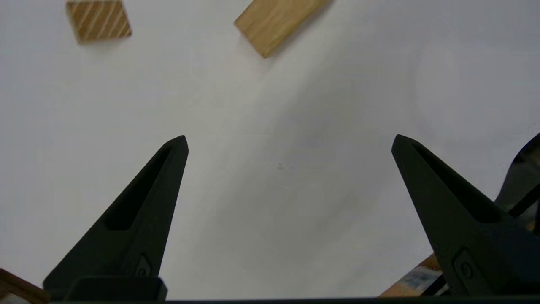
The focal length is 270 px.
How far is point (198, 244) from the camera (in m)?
0.283
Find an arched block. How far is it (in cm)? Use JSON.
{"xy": [280, 21], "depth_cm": 16.4}
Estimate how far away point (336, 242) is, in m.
0.258
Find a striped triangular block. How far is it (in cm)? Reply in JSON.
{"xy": [98, 20], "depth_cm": 20.5}
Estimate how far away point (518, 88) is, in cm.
18.7
